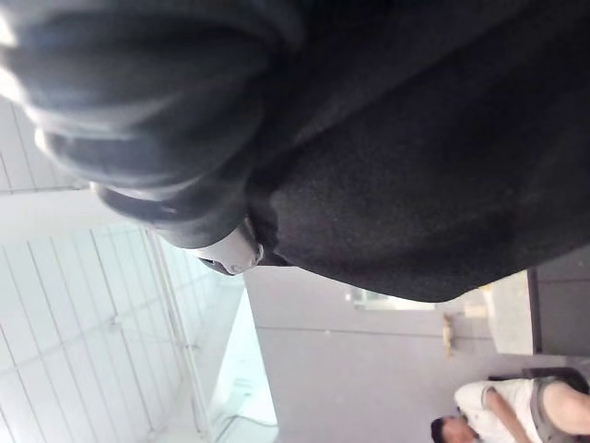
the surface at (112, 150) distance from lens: 6 cm
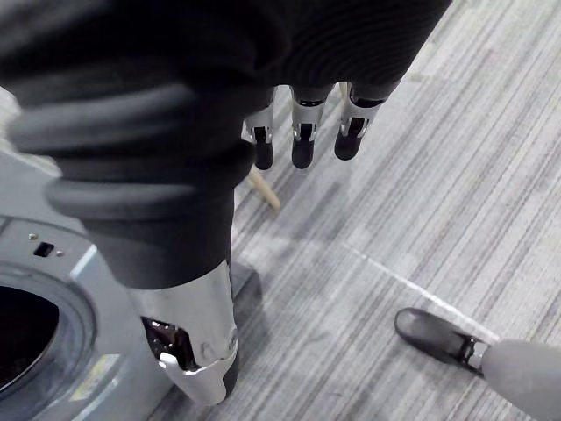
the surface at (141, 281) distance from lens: 5 cm
